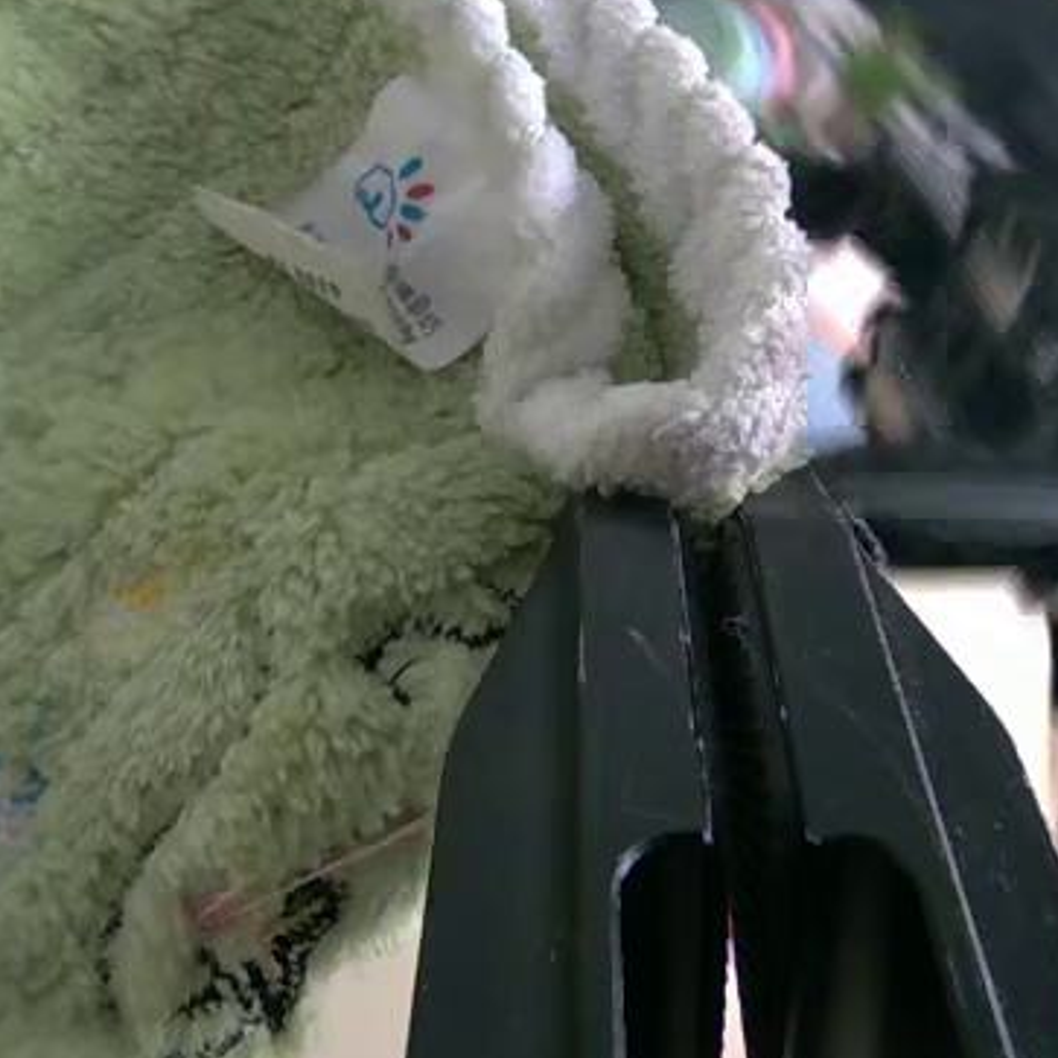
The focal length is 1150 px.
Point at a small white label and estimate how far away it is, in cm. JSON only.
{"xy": [394, 234], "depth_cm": 11.2}
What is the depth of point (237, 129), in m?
0.123
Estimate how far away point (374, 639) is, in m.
0.090
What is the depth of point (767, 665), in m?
0.069
